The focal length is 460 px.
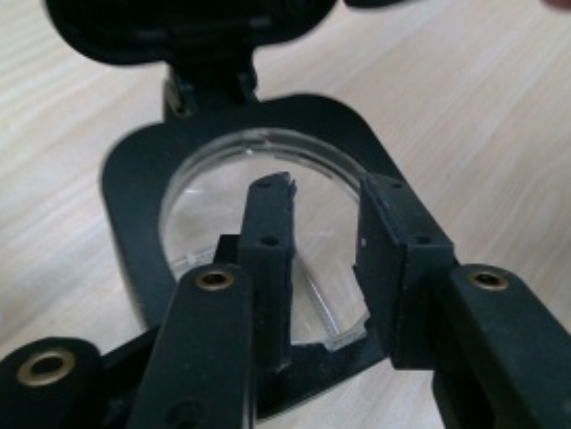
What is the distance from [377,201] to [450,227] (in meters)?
0.151

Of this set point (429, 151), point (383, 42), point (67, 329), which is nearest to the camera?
point (67, 329)

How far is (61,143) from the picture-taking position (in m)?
0.202

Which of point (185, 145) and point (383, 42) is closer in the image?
point (185, 145)

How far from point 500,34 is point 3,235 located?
1.078 ft

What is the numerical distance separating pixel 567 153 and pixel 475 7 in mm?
134

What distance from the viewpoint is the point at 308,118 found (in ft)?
0.414

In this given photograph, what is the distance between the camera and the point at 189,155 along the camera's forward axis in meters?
0.113

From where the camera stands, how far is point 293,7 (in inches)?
4.70

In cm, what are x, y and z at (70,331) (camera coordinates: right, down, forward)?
(-7.7, 4.2, 16.4)

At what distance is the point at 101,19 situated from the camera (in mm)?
102

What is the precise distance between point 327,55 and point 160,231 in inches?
7.88

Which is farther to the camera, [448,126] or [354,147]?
[448,126]

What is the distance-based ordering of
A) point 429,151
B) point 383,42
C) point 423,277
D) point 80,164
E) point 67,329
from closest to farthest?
point 423,277 → point 67,329 → point 80,164 → point 429,151 → point 383,42

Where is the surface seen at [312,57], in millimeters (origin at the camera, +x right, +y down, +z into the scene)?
(16, -92, 265)

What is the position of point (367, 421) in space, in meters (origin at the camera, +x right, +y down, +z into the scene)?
(0.031, 0.077, 0.169)

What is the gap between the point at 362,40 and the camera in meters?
0.282

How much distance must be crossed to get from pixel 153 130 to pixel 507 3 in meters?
0.337

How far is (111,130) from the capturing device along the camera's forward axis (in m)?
0.211

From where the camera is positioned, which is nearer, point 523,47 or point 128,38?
point 128,38

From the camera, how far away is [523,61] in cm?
30.8

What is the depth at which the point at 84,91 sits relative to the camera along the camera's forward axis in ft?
0.719

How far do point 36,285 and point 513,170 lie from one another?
0.242 m
